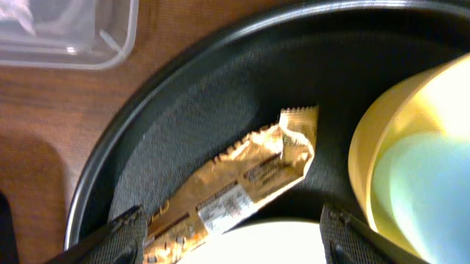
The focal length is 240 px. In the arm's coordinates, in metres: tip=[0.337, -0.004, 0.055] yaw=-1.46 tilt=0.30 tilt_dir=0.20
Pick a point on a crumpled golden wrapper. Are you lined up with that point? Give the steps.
Crumpled golden wrapper: pixel (242, 180)
Spot straight below the gripper: (236, 175)
Offset right in the picture ~ 0.004 m
Offset up in the picture ~ -0.001 m
Picture right, in the arm's axes = (cos(yaw), sin(yaw)) = (cos(-1.46), sin(-1.46)) = (0.111, -0.994)
Picture up, in the arm's axes = (-sin(yaw), cos(yaw)) = (0.994, 0.111)
Move = offset right * picture right + offset up * picture up = 0.004 * (0.111, -0.994) + (-0.001) * (0.994, 0.111) = (-0.001, -0.004) m
Goal = tip + move = (0.337, -0.004) + (-0.001, -0.004) = (0.336, -0.008) m
Length of the move = sqrt((-0.001)**2 + (-0.004)**2) = 0.004 m
Lined up (within 0.02 m)? 0.004 < 0.02, so yes
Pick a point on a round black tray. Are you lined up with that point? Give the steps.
Round black tray: pixel (184, 88)
Spot straight below the gripper: (236, 175)
Offset right in the picture ~ -0.032 m
Offset up in the picture ~ 0.052 m
Picture right, in the arm's axes = (cos(yaw), sin(yaw)) = (cos(-1.46), sin(-1.46)) = (0.111, -0.994)
Picture up, in the arm's axes = (-sin(yaw), cos(yaw)) = (0.994, 0.111)
Move = offset right * picture right + offset up * picture up = -0.032 * (0.111, -0.994) + 0.052 * (0.994, 0.111) = (0.048, 0.038) m
Goal = tip + move = (0.337, -0.004) + (0.048, 0.038) = (0.385, 0.034) m
Length of the move = sqrt(0.048**2 + 0.038**2) = 0.061 m
Lined up (within 0.02 m)? 0.061 >= 0.02, so no
